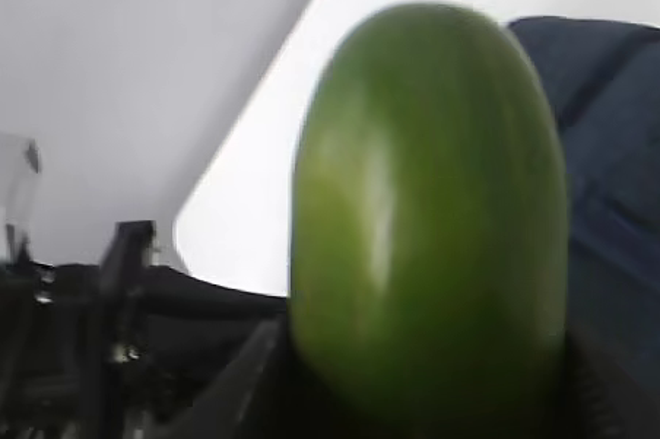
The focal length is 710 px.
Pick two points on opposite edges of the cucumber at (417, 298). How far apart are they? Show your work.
True size ≈ 3.7 cm
Endpoints: (291, 298), (564, 298)
Apparent size = 564 - 291 = 273 px
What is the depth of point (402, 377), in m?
0.087
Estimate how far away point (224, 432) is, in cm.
8.3
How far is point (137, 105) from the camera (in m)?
0.669
